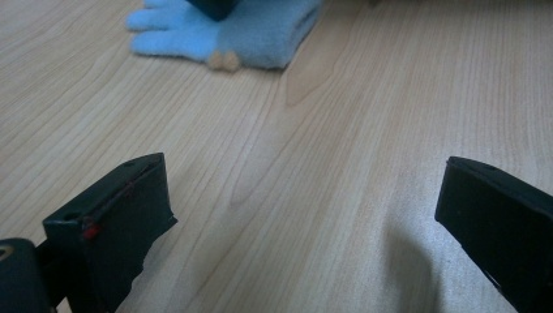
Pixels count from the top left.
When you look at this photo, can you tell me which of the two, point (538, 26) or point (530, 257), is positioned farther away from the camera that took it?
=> point (538, 26)
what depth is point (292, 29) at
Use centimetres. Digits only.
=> 15.5
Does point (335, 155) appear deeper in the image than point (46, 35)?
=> No.
